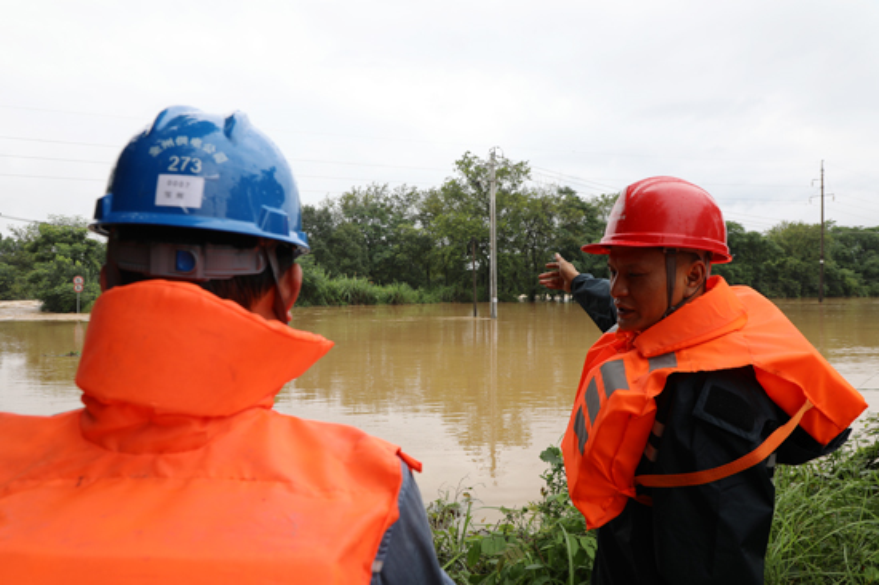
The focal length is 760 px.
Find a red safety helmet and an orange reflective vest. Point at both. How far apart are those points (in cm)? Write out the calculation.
Red safety helmet: at (665, 219), depth ≈ 151.8 cm
Orange reflective vest: at (691, 350), depth ≈ 135.5 cm
Gap in the image plane ≈ 24.8 cm
Depth gap = 151.8 − 135.5 = 16.3 cm
Distance = √(gap in the image plane² + depth gap²) = √(24.8² + 16.3²) = 29.7 cm
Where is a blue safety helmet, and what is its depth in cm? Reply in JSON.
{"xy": [203, 179], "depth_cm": 93.2}
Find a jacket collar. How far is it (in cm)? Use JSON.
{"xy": [189, 350], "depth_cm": 83.6}
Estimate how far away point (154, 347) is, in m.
0.831
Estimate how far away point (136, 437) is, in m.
0.856
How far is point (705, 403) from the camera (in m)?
1.273
